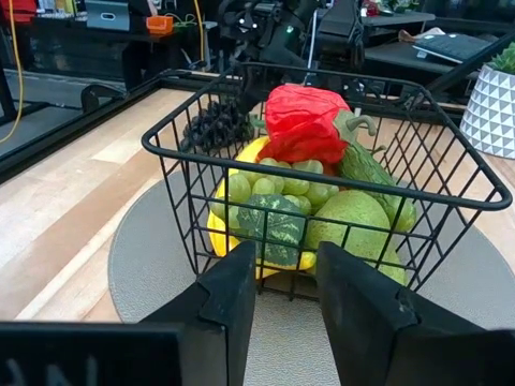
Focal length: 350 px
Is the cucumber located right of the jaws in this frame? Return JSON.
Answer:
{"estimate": true}
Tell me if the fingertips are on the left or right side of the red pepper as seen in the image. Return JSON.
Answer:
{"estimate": "left"}
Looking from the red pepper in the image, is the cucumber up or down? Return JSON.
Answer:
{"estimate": "down"}
